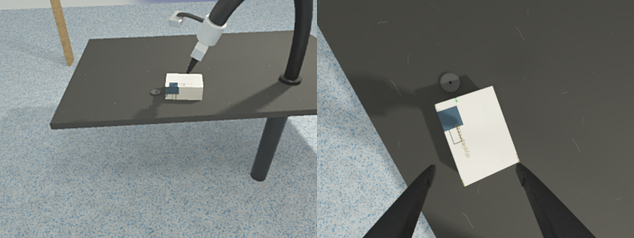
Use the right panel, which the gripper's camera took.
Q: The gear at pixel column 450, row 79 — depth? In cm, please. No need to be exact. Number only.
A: 29
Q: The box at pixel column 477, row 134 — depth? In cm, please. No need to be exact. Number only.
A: 24
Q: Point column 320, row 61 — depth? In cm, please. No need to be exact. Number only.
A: 80
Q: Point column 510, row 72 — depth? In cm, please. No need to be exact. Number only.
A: 32
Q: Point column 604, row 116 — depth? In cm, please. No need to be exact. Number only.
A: 37
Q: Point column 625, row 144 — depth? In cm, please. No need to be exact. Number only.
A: 37
